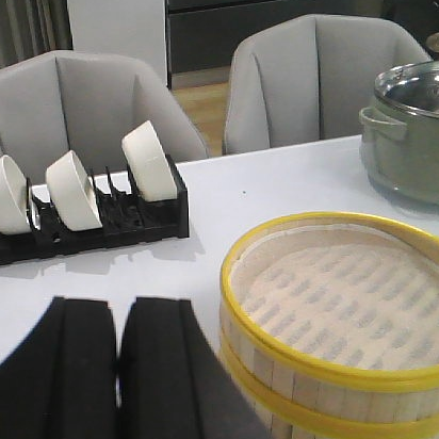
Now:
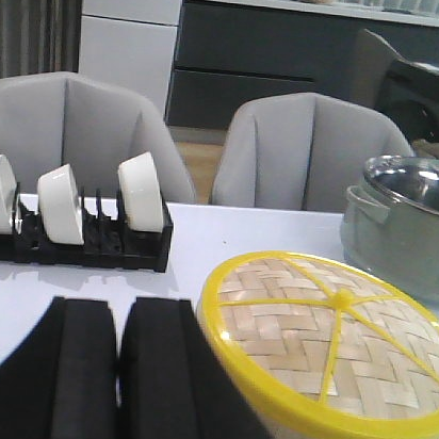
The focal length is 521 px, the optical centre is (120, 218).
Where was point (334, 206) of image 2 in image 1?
[351, 127]
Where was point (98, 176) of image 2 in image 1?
[106, 149]
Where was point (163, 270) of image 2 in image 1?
[186, 235]
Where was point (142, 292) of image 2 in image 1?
[169, 262]
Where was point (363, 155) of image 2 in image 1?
[374, 68]
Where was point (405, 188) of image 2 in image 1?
[421, 96]
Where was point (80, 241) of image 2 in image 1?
[98, 224]
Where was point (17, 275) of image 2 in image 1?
[45, 271]
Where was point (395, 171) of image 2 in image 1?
[408, 80]
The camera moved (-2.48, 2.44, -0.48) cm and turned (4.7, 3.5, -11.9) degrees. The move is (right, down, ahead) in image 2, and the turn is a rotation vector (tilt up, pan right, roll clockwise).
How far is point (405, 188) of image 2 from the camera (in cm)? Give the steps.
In image 1: (421, 96)
Lens distortion: small
With the camera's turn undone = (421, 96) rotated by (-4.7, -3.5, 11.9) degrees = (391, 202)
Parallax in x = 391 - 405 = -14 px
Pixels from centre = 391 - 120 = 271 px
Depth = (focal length * move right - pixels from centre * move ahead) / parallax = (521 * (-2.48) - 271 * (-0.48)) / (-14) = (-1292.08 - (-130.08)) / (-14) = -1162 / (-14) = 83.0 cm
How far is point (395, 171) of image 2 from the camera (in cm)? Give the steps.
In image 1: (408, 80)
Lens distortion: small
With the camera's turn undone = (408, 80) rotated by (-4.7, -3.5, 11.9) degrees = (381, 184)
Parallax in x = 381 - 395 = -14 px
Pixels from centre = 381 - 120 = 261 px
Depth = (focal length * move right - pixels from centre * move ahead) / parallax = (521 * (-2.48) - 261 * (-0.48)) / (-14) = (-1292.08 - (-125.28)) / (-14) = -1166.8 / (-14) = 83.3 cm
